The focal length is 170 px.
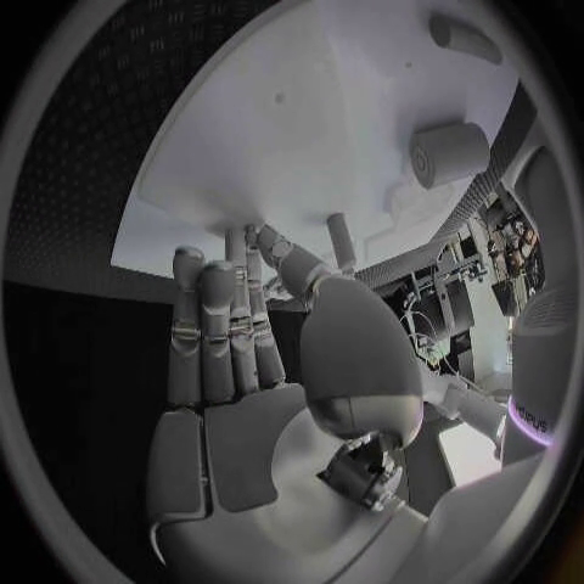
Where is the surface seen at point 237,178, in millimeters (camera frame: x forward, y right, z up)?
(82, -28, 52)

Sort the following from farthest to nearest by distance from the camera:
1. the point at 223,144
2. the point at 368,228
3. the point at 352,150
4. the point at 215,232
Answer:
the point at 368,228 > the point at 215,232 > the point at 352,150 > the point at 223,144

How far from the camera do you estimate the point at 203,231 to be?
0.402 feet

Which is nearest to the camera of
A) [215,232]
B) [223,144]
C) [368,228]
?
[223,144]

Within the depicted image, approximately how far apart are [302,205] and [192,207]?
0.257 ft

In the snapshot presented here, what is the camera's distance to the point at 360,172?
0.345 ft

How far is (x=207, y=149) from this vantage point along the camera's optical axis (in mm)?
61

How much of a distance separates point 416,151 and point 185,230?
186 millimetres

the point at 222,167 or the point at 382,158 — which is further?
the point at 382,158

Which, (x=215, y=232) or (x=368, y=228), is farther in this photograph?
(x=368, y=228)

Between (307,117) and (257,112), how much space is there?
25 millimetres

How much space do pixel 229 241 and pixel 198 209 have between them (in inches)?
1.28

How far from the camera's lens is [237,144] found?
0.064 meters

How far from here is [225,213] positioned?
10.3 centimetres

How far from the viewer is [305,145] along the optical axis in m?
0.075

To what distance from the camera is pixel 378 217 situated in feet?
0.555

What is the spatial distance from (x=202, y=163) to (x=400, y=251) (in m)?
0.369

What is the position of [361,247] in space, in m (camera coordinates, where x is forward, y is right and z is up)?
(0.236, 0.115, 0.055)

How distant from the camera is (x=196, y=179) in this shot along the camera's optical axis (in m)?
0.072

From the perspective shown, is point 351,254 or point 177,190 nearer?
point 177,190

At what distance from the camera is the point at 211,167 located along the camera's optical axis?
70 millimetres

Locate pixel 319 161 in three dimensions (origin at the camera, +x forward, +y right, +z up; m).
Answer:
(0.086, 0.019, 0.064)

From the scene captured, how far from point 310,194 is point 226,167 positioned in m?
0.061
